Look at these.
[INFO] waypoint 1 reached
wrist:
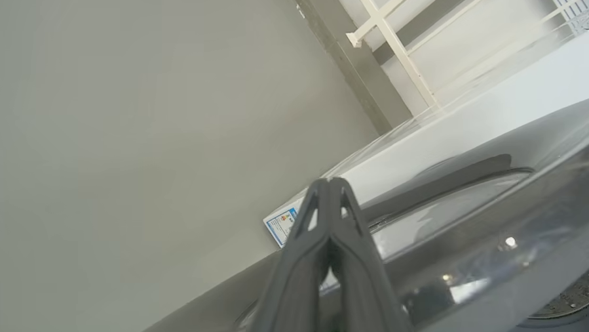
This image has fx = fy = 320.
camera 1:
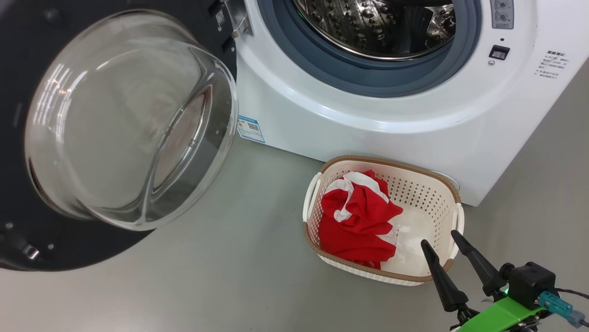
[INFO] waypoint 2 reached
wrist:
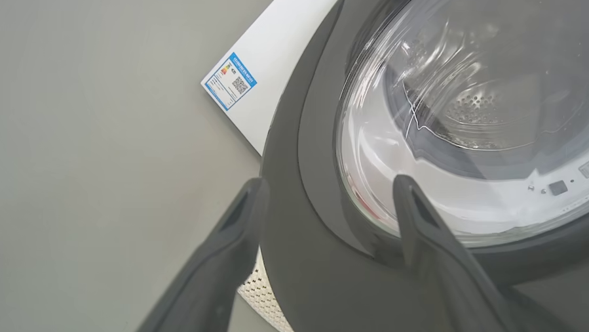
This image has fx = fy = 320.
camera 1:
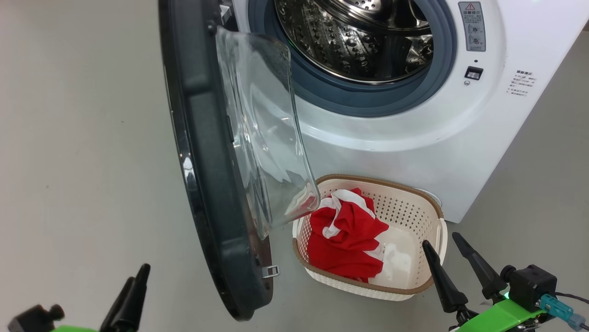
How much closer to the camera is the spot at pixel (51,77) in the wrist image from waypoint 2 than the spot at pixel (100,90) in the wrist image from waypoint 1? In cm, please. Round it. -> 16 centimeters
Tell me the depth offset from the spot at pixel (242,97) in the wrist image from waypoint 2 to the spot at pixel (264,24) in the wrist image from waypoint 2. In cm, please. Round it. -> -9 centimeters
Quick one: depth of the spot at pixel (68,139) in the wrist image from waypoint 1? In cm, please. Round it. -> 57 centimeters
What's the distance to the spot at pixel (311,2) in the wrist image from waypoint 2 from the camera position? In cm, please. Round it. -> 49 centimeters
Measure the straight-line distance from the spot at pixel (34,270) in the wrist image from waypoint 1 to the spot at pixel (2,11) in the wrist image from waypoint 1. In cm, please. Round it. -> 43 centimeters
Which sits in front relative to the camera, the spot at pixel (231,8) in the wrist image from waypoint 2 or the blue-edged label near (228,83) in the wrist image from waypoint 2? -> The blue-edged label near (228,83) in the wrist image from waypoint 2
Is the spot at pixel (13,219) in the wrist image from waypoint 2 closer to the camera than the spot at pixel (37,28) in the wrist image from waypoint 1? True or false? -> True
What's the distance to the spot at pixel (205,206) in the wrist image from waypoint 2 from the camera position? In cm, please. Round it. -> 57 centimeters
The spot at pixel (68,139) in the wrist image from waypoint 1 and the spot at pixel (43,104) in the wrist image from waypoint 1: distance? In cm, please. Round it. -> 7 centimeters
